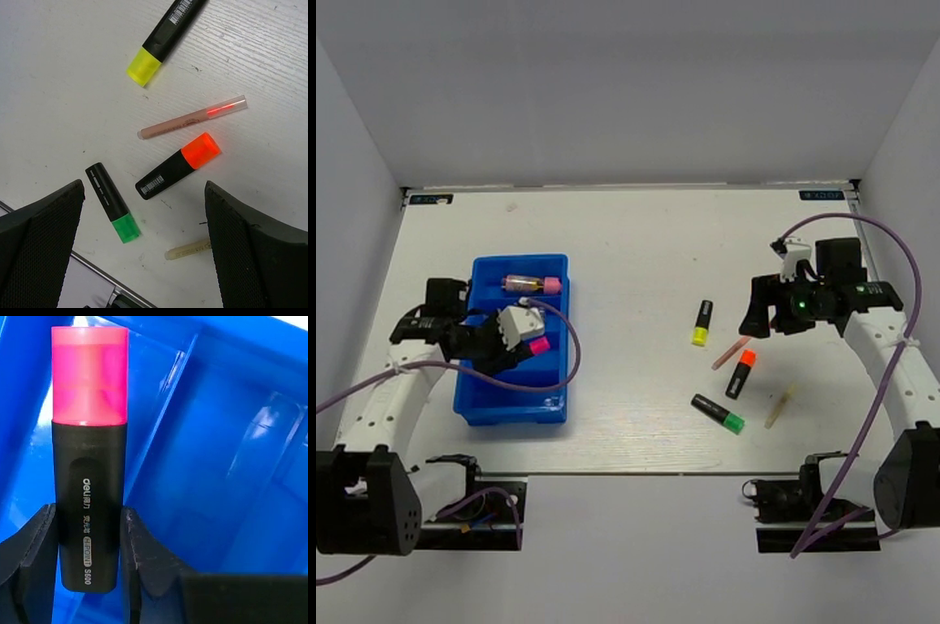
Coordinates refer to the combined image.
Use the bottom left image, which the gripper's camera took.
please estimate depth for the pink highlighter located at x=88, y=435
(a) 12.3 centimetres (b) 30.8 centimetres (c) 48.8 centimetres (d) 19.5 centimetres
a
Set the gripper width for the pink highlighter located at x=88, y=435: how wide is it?
(a) 0.8 centimetres (b) 0.5 centimetres (c) 2.5 centimetres (d) 1.4 centimetres
c
In this picture, how far from the camera is the blue tray located at x=256, y=464?
(a) 76.5 centimetres (b) 33.2 centimetres (c) 21.9 centimetres (d) 50.4 centimetres
c
